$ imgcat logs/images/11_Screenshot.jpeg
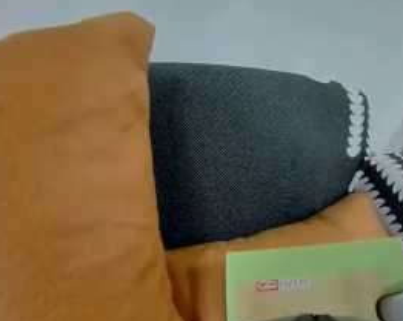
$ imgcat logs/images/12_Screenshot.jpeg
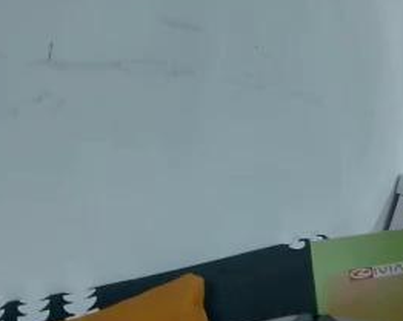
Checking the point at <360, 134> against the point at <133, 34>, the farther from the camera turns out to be the point at <360, 134>.
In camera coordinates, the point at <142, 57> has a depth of 307 mm.
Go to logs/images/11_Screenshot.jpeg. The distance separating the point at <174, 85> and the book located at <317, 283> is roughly 229 mm.
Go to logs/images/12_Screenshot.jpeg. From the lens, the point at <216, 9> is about 322 mm away.
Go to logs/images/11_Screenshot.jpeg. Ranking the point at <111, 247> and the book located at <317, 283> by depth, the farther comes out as the book located at <317, 283>.
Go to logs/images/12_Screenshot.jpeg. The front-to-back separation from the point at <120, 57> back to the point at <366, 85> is 164 mm.
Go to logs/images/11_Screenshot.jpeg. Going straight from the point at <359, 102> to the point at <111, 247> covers 394 mm.
